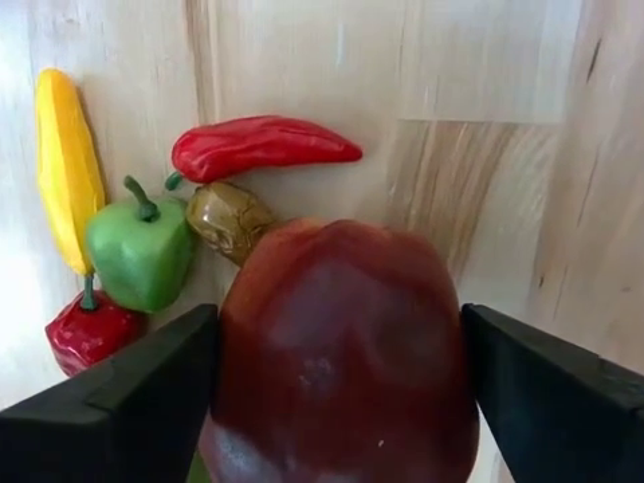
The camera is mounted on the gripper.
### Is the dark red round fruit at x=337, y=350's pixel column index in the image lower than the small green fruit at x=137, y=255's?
no

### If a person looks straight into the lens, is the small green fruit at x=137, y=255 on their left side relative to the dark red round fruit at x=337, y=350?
no

